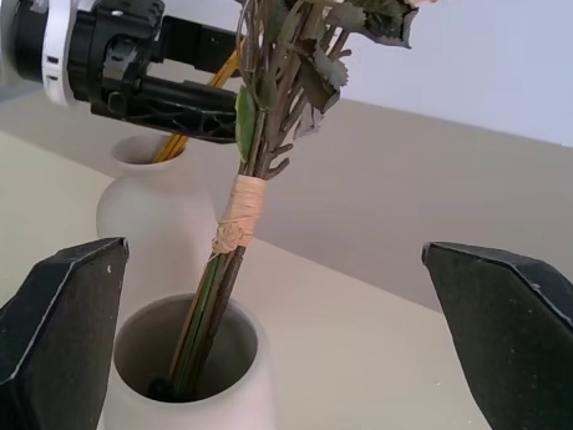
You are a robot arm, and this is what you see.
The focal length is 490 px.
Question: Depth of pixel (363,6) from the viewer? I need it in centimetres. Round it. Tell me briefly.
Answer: 15 cm or so.

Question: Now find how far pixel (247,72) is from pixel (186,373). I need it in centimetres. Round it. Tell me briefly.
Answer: That's roughly 11 cm.

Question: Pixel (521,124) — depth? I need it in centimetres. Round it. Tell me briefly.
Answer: It's 68 cm away.

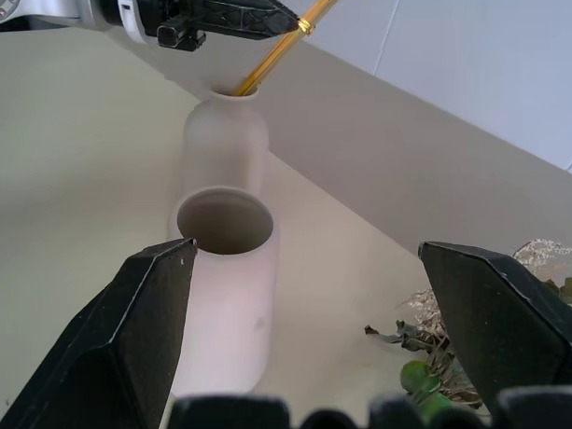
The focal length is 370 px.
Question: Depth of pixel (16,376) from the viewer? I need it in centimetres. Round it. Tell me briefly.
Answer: 24 cm or so.

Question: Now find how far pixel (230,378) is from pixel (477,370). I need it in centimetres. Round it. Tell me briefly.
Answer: That's roughly 18 cm.

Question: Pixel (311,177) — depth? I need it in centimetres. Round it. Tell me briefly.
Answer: It's 48 cm away.

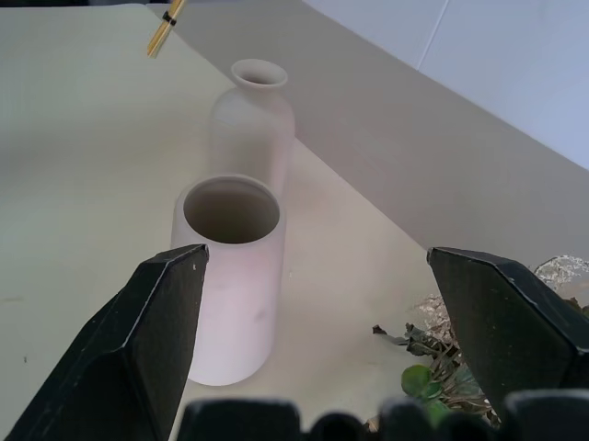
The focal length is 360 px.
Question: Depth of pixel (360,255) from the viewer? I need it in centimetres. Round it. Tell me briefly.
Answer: 37 cm or so.

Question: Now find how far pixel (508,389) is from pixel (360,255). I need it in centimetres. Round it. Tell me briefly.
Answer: That's roughly 30 cm.

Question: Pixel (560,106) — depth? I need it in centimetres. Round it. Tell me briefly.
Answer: It's 57 cm away.

